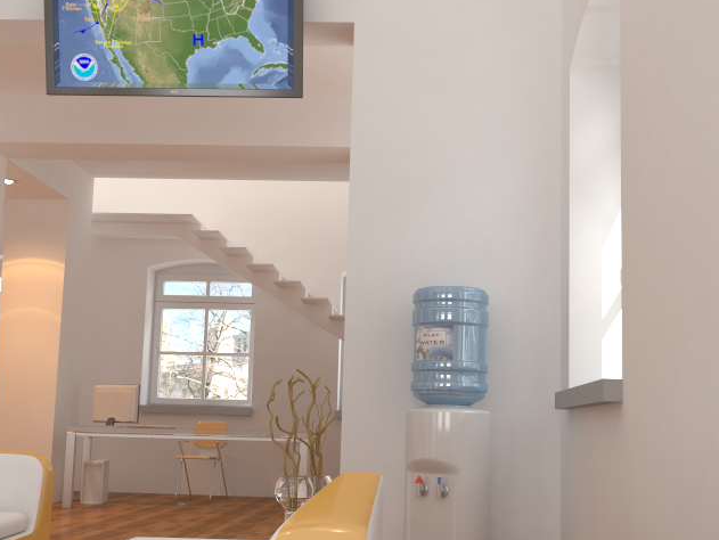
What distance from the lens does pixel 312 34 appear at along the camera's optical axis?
5.73m

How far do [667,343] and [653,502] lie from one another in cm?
51

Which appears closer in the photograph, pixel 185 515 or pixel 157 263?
pixel 185 515

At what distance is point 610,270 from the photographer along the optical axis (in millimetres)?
4935

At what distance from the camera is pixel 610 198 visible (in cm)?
499

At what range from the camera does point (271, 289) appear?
1116 centimetres

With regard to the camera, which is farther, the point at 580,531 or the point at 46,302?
the point at 46,302

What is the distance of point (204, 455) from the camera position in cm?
1108

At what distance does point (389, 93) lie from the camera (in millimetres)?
5463

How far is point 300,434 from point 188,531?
223cm

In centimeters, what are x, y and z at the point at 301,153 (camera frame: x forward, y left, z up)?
(819, 47, 94)

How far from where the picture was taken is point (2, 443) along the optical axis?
9.81 meters

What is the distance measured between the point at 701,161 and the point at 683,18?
48cm

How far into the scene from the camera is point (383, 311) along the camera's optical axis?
208 inches

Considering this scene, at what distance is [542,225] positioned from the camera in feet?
17.4

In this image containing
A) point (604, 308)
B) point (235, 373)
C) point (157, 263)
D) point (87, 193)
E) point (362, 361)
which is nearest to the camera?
point (604, 308)

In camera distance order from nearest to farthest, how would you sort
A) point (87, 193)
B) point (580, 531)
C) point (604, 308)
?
point (580, 531) < point (604, 308) < point (87, 193)

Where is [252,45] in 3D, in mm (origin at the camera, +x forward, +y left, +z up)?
(5418, 569, 1197)

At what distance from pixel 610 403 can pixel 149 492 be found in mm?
8711

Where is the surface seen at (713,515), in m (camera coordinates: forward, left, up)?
(2.41, -0.85, -0.59)

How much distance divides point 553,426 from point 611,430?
1405 millimetres

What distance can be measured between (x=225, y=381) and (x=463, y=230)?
354 inches

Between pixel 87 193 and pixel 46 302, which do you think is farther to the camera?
pixel 87 193
